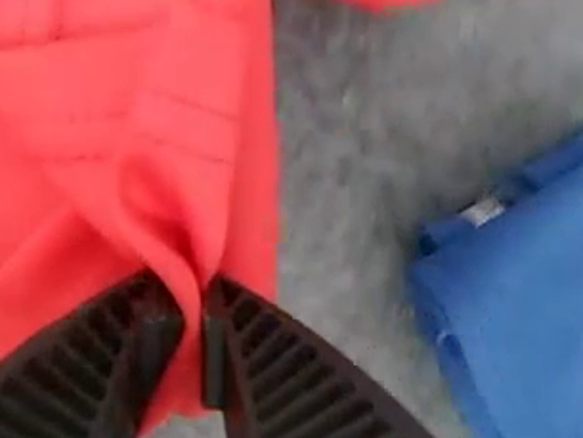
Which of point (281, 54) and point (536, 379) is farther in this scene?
point (536, 379)

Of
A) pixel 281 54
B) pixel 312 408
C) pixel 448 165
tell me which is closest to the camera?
pixel 312 408

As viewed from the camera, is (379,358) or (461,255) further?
(379,358)

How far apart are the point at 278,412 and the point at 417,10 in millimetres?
186

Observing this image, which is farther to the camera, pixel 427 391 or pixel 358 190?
pixel 427 391

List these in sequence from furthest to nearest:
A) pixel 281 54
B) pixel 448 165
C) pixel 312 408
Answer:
pixel 448 165, pixel 281 54, pixel 312 408

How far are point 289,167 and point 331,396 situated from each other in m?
0.16

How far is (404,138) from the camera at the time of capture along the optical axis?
0.27 metres

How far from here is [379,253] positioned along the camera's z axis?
0.28 m

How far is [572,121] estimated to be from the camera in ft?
0.95

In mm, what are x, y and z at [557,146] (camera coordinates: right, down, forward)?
(88, -24, 289)

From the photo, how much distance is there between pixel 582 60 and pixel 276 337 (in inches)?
8.09

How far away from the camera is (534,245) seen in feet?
0.87

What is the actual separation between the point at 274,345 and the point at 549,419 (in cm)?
19.8

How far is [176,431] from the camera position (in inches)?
10.94

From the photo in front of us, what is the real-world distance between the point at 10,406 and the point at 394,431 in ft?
0.14

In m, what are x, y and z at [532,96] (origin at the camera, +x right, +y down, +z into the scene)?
(0.079, -0.040, 0.283)

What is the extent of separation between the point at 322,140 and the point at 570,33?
9.0 cm

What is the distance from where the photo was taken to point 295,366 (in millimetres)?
114

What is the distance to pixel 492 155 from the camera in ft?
0.94

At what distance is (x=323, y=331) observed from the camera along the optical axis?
0.28 meters

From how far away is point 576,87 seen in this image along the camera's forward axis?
0.29m

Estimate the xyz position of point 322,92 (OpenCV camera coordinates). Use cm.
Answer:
(0.9, -3.8, 26.1)
